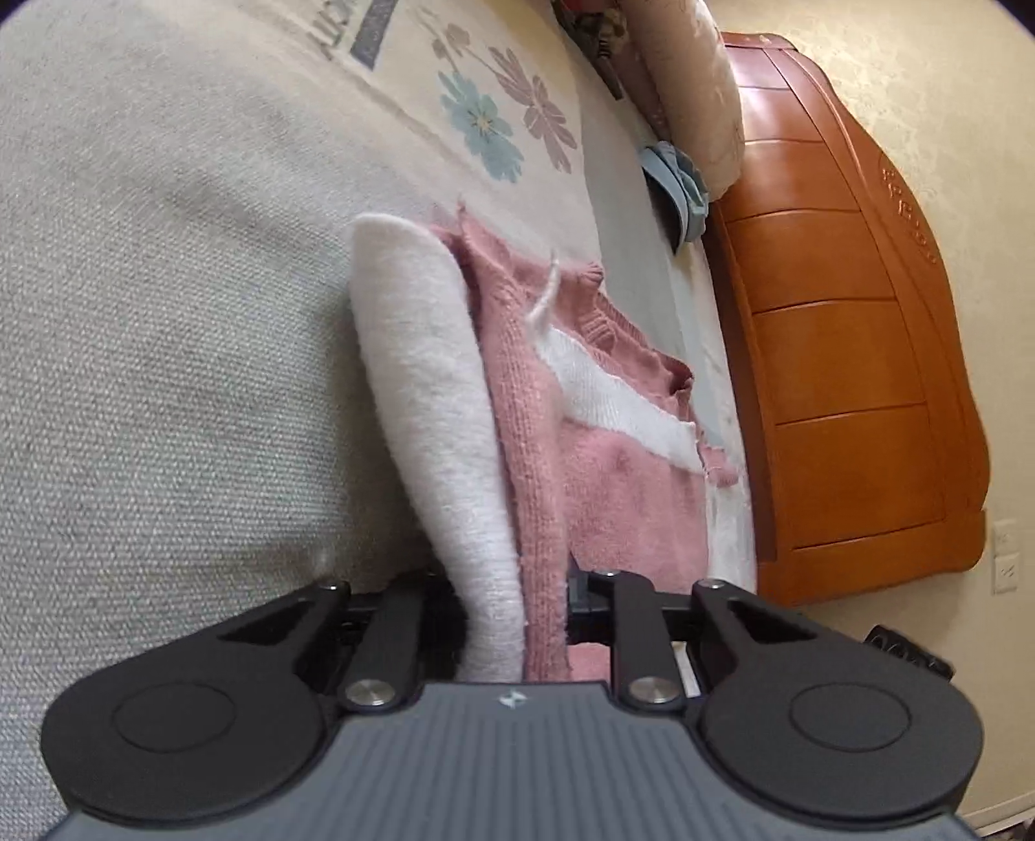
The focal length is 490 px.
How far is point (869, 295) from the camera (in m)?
0.863
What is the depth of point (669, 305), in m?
0.497
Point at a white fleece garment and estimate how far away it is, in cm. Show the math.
Pixel: (407, 290)
Edge pixels: (393, 458), (495, 435)
Apparent size = √((495 − 393)² + (458 − 435)²) = 105 px
True size ≈ 2.4 cm
Depth = focal length × true size / apparent size = 490 × 2.4 / 105 = 11.2 cm
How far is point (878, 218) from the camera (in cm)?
88.4
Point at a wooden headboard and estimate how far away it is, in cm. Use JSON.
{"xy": [864, 439], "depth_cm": 81.8}
